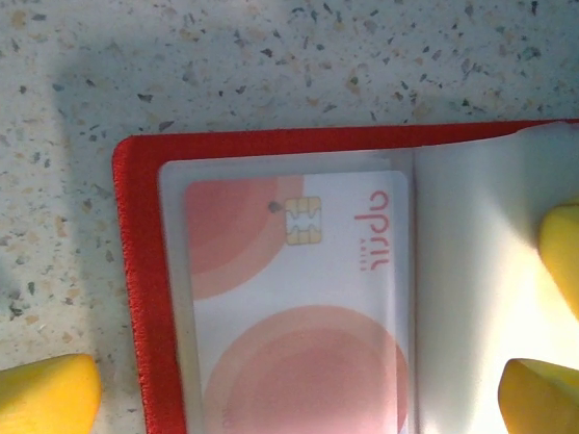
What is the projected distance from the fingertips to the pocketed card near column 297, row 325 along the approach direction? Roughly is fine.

0.01 m forward.

